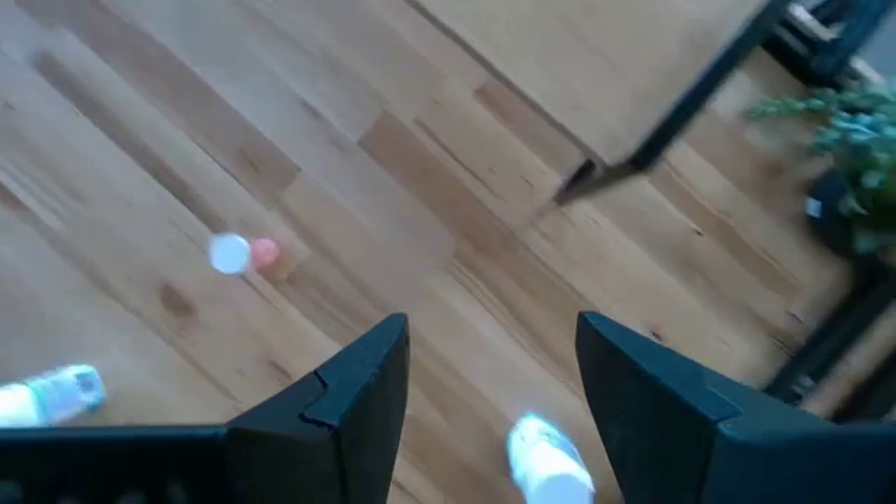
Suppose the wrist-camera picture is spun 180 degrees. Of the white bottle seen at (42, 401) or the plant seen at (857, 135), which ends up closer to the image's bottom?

The plant.

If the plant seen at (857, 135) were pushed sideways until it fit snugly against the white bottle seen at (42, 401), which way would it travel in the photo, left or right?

Left.

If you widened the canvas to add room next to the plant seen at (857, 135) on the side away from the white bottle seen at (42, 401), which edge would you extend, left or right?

Right.

